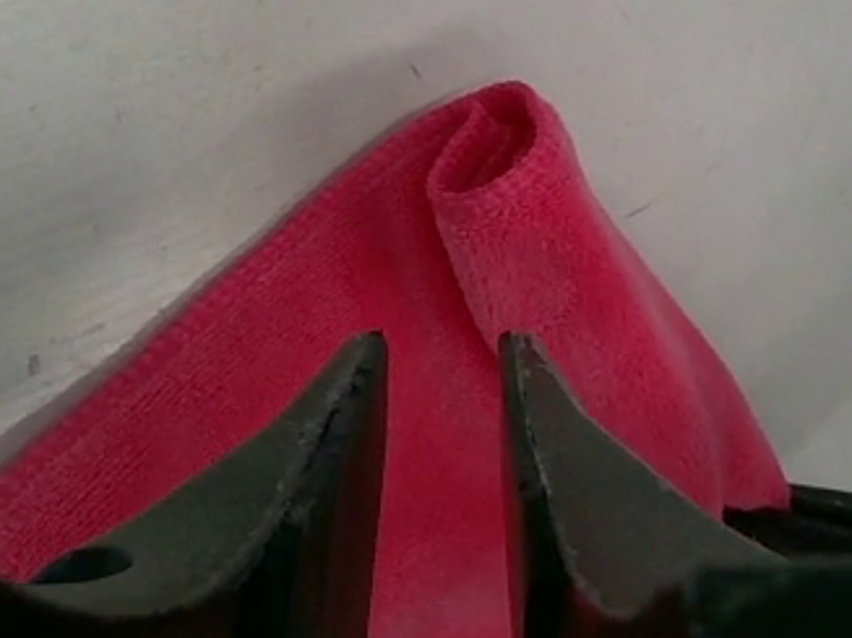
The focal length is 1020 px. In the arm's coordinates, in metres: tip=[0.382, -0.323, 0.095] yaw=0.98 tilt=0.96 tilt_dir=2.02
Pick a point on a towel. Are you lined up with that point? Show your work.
Towel: pixel (465, 233)
Spot straight below the gripper: (236, 272)
Offset right in the picture ≈ 0.042 m
Offset up in the picture ≈ 0.008 m
Picture right, in the arm's axes = (cos(yaw), sin(yaw)) = (cos(0.98), sin(0.98)) = (0.557, 0.830)
Picture up, in the arm's axes = (-sin(yaw), cos(yaw)) = (-0.830, 0.557)
Move = offset right × picture right + offset up × picture up = 0.042 × (0.557, 0.830) + 0.008 × (-0.830, 0.557) = (0.017, 0.039) m
Target = tip + move = (0.382, -0.323) + (0.017, 0.039) = (0.399, -0.284) m
Length of the move = √(0.017² + 0.039²) = 0.043 m
Lined up (within 0.02 m)? 0.043 ≥ 0.02, so no
